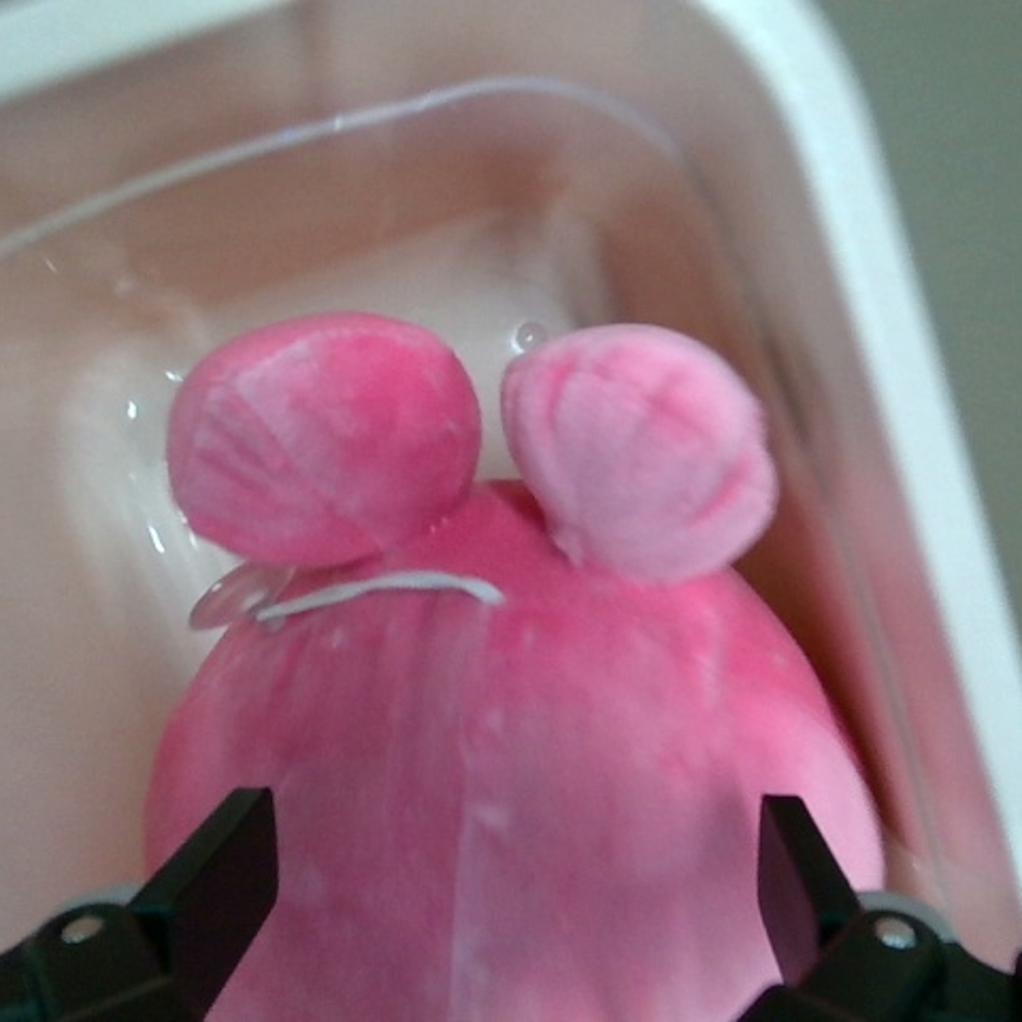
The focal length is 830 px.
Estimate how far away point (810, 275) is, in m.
0.163
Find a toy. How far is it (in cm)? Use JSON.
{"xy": [516, 703], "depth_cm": 16.6}
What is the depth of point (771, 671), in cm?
17.6
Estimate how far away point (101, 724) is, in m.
0.239
